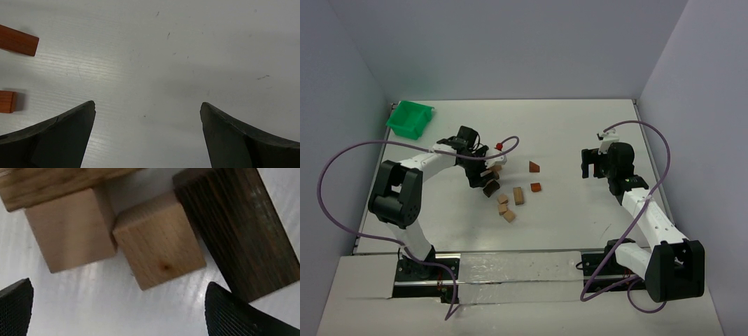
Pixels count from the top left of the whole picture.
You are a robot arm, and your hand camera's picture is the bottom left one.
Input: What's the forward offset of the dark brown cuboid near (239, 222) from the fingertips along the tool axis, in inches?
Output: 0.4 in
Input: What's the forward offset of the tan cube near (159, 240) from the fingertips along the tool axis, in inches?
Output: 0.2 in
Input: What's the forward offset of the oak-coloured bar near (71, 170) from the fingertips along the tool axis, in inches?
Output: 0.8 in
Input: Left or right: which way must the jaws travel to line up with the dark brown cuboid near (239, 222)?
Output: right
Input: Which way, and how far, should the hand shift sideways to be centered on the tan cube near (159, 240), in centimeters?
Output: 1.7 cm to the right
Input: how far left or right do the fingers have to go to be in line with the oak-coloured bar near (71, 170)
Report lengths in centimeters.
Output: 1.6 cm to the left
